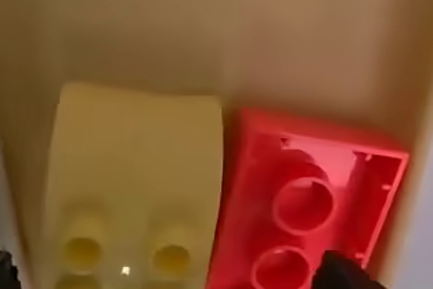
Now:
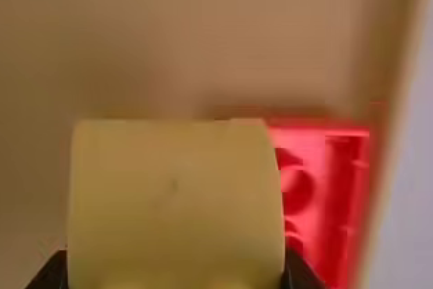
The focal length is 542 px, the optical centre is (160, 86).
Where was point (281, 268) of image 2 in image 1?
on the gripper
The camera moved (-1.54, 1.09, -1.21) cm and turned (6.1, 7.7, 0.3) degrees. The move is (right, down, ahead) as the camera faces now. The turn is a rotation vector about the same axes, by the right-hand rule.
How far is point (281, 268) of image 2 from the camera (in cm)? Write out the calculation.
In image 1: it moves with the camera, so can't triangulate
Depth ≈ 8.1 cm
